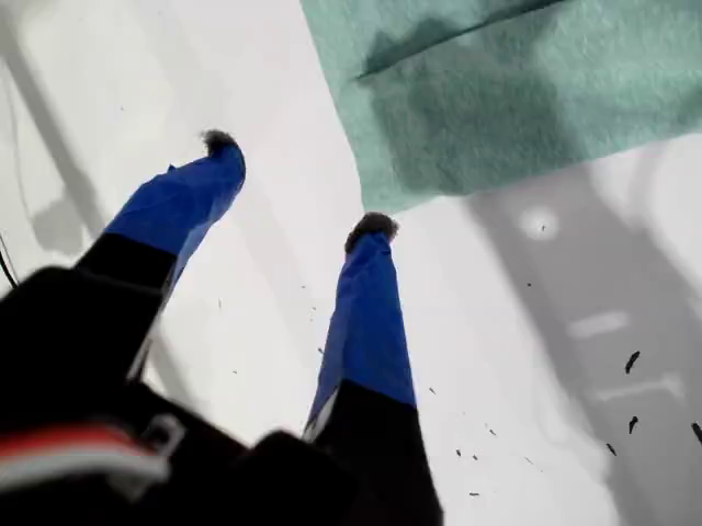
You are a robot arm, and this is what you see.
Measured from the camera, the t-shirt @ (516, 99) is 213 millimetres away.
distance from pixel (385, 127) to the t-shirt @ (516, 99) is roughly 61 millimetres
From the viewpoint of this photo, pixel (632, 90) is 190 millimetres away.
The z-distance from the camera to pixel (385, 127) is 249 millimetres.
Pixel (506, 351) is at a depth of 262 millimetres.
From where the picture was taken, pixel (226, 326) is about 373 millimetres away.
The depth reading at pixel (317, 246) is 301 millimetres.
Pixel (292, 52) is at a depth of 260 millimetres.
